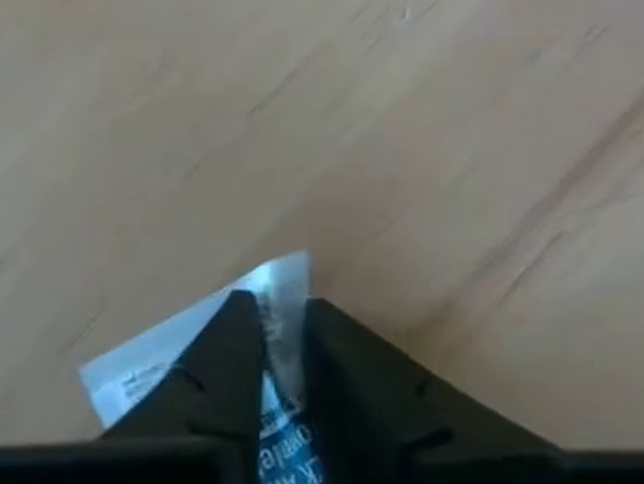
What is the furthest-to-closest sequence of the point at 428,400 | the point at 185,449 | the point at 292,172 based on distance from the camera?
1. the point at 292,172
2. the point at 428,400
3. the point at 185,449

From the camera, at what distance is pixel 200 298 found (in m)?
0.095

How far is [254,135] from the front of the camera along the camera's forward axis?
0.092m

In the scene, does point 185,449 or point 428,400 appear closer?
point 185,449

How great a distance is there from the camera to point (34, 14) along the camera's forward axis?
0.311 feet

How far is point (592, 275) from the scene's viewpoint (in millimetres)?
88

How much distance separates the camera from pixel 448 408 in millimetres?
70

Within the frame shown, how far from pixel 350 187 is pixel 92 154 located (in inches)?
1.67

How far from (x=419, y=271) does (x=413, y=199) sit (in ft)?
0.035

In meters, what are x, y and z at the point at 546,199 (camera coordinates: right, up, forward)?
(0.030, 0.006, 0.088)

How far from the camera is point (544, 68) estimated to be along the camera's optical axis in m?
0.087

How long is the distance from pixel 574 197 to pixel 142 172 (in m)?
0.063

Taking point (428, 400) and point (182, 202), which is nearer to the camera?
point (428, 400)

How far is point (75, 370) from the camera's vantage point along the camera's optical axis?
0.098 m

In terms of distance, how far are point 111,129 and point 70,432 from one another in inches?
2.04

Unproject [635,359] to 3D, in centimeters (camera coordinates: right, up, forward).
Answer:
(4.1, -1.6, 8.8)

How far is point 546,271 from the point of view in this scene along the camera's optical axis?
0.290 feet

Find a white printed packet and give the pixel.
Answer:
(139, 369)
